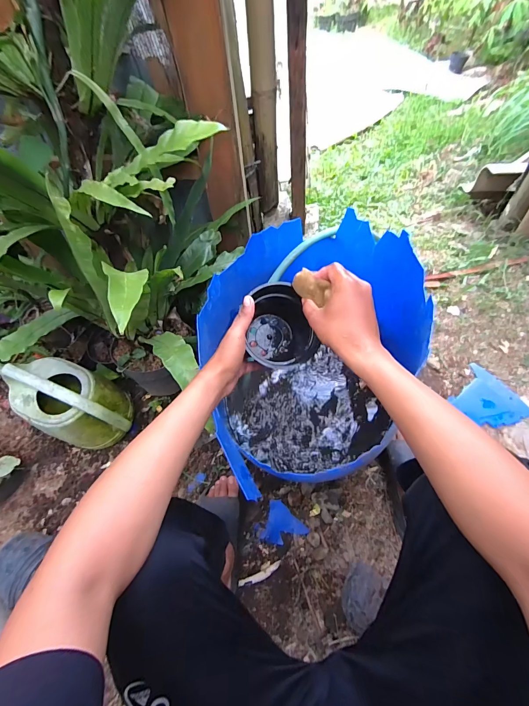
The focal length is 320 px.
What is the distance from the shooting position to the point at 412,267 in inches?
23.75

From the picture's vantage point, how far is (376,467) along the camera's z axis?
2.795ft

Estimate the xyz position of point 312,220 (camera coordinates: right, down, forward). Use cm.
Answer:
(18.3, -50.2, 122.8)

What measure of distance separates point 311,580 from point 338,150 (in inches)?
84.42

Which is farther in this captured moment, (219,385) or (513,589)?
(219,385)

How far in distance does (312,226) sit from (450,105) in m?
1.55

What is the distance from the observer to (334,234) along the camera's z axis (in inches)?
30.44

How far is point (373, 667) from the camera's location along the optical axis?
41.7 centimetres

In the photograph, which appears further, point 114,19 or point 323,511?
point 323,511

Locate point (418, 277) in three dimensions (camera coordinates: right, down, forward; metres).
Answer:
(0.281, -0.138, 0.589)

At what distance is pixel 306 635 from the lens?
0.68 m

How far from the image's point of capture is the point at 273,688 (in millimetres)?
405

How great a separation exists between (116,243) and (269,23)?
0.59 meters

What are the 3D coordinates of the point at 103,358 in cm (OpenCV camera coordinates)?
(-49.9, 1.6, 99.7)

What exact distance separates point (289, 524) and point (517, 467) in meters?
0.61

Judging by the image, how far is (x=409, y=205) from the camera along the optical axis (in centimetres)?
148.9

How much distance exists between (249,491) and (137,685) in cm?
25.4

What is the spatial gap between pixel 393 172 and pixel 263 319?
1621mm

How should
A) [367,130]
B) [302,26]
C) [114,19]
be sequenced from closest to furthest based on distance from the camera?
1. [114,19]
2. [302,26]
3. [367,130]

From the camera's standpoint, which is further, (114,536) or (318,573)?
(318,573)

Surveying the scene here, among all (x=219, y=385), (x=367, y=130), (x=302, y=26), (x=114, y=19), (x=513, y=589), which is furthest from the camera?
(x=367, y=130)

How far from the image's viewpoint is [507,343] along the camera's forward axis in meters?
1.01

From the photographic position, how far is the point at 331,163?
1.85 metres
